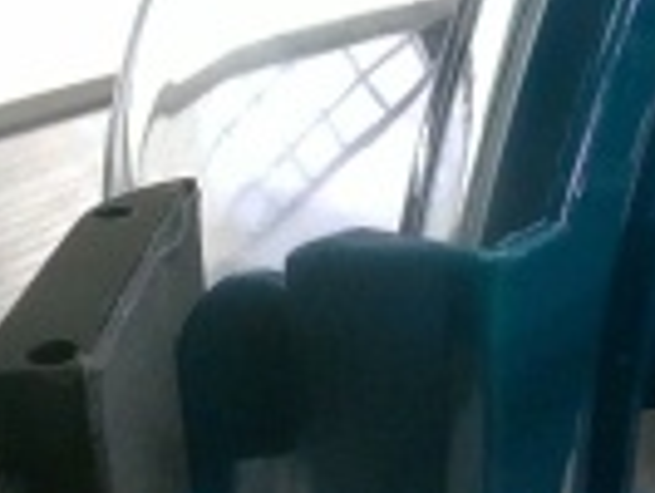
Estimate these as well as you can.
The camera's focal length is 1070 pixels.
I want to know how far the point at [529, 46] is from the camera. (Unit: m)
0.091 m.
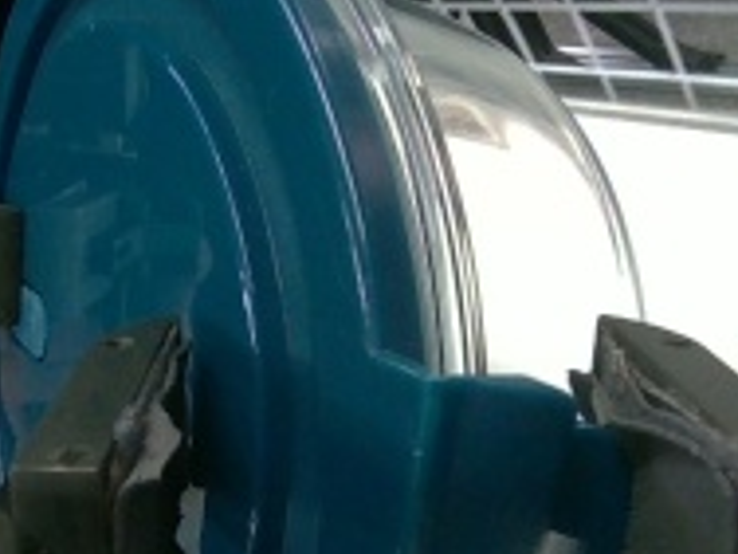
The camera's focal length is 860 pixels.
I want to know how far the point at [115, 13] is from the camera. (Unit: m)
0.130 m.
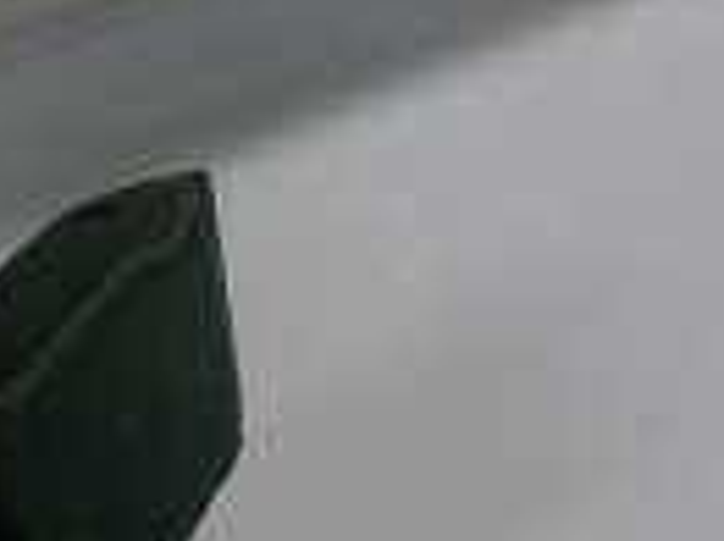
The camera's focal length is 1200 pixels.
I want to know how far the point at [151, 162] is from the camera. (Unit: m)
0.240 m.
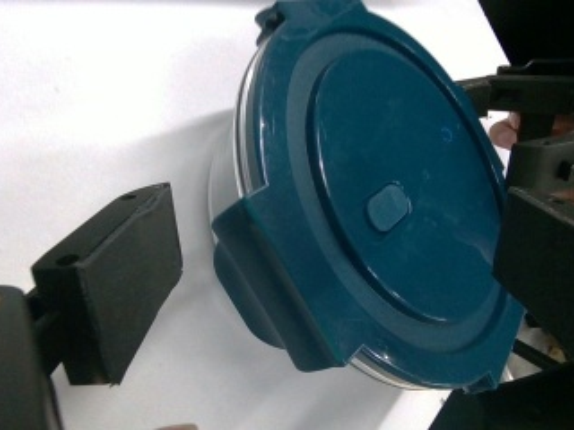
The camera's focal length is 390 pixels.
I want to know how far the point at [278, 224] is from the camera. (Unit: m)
0.098 m.
